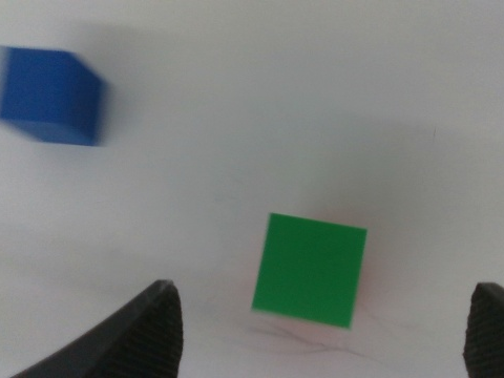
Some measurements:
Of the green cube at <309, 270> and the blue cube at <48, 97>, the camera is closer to the green cube.
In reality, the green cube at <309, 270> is 5.1 cm wide.
